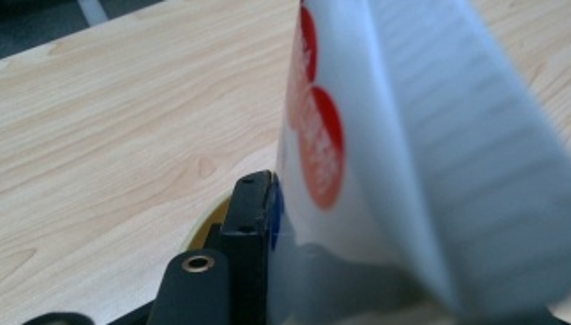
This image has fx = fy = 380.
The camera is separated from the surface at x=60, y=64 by 29.2 cm.
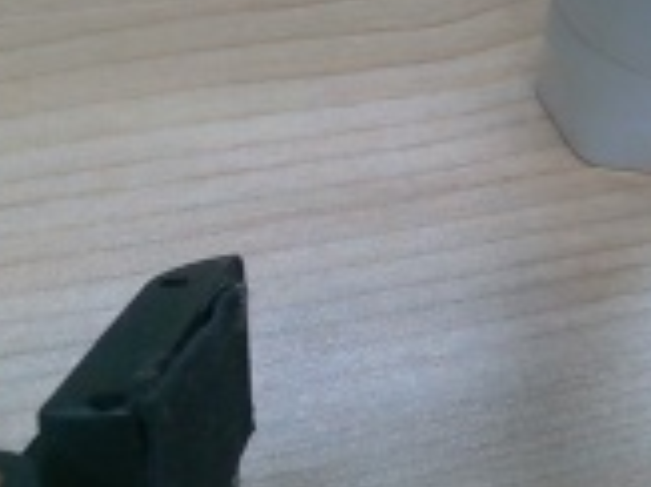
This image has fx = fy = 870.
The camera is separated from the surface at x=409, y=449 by 12.3 cm.
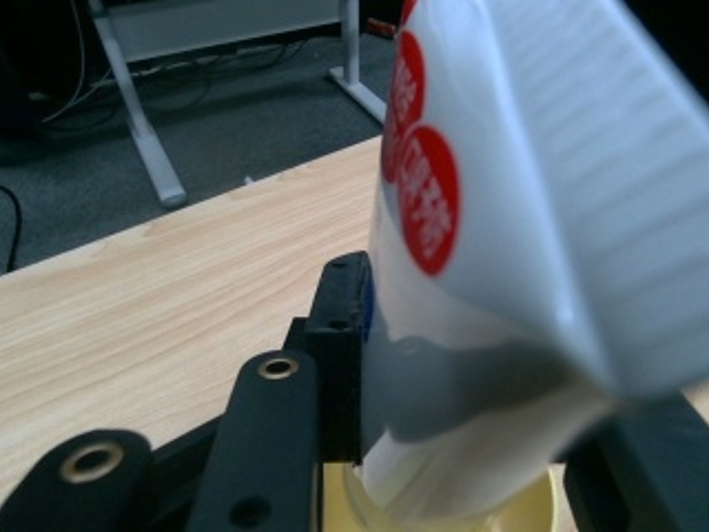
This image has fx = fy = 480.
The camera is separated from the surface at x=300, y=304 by 33.8 cm.
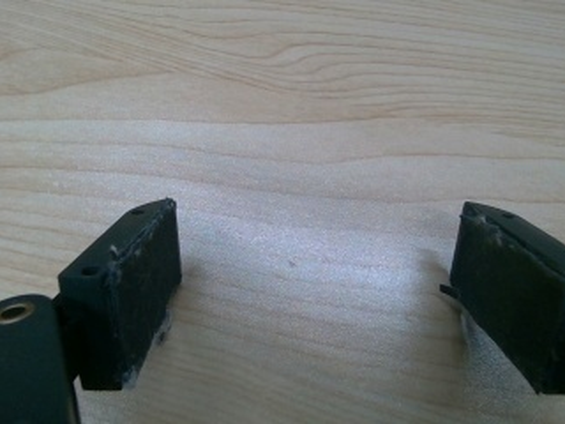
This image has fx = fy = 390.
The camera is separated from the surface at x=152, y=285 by 7.6 cm.
